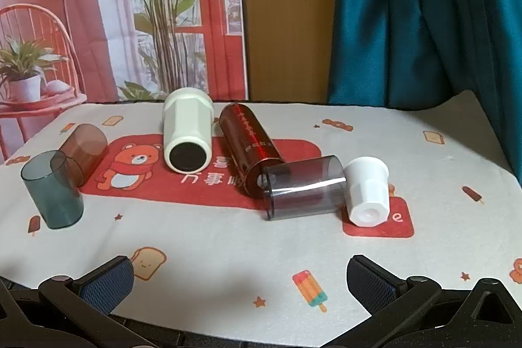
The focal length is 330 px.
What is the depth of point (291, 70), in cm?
73.3
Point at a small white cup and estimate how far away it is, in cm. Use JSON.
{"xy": [367, 196], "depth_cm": 34.9}
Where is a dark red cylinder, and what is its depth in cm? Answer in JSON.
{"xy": [251, 146], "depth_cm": 42.7}
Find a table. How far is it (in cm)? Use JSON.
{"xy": [475, 269], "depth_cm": 30.0}
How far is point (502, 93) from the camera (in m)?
0.385
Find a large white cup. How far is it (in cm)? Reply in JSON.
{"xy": [185, 132], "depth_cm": 44.6}
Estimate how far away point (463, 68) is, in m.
0.468
